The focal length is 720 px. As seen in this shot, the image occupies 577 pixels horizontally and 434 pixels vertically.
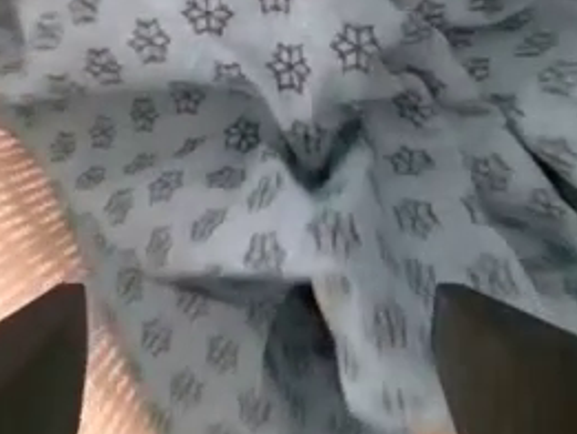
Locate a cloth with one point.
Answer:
(317, 244)

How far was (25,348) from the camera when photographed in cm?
7.9

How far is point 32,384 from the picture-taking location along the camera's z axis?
77 mm

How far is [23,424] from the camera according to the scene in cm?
7.5

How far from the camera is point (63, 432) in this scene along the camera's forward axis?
88mm
